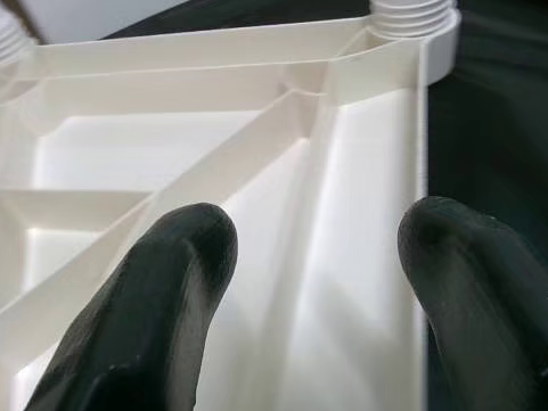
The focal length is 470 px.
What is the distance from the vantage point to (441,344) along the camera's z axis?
85 mm

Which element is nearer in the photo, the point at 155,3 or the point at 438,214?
the point at 438,214

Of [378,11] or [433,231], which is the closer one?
[433,231]

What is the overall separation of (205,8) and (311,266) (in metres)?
0.330

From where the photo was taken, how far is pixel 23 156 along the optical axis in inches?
10.96

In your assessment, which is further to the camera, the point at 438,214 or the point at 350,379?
the point at 350,379

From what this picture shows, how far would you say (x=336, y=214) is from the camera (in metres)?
0.195

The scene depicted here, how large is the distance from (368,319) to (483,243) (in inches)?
3.51

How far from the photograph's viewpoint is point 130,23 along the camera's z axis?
15.75 inches

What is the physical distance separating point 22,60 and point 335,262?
0.271 metres

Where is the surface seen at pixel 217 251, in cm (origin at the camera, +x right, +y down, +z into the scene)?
(-1.1, 0.9, 9.0)

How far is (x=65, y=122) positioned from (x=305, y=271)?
22.1cm

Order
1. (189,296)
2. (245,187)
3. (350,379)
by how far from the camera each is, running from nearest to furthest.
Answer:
(189,296), (350,379), (245,187)

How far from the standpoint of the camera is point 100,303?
0.215ft

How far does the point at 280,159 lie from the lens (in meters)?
0.233

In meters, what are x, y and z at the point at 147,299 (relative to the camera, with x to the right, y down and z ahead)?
(-0.017, 0.013, 0.064)

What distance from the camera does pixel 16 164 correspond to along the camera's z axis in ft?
0.883

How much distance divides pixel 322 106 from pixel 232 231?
15.5 centimetres

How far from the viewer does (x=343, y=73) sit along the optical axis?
24.0 centimetres

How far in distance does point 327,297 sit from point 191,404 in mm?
95

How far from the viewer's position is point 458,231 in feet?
0.258

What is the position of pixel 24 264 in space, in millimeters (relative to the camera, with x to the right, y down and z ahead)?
(-119, 28, 222)

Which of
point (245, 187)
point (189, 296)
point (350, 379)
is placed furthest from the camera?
point (245, 187)
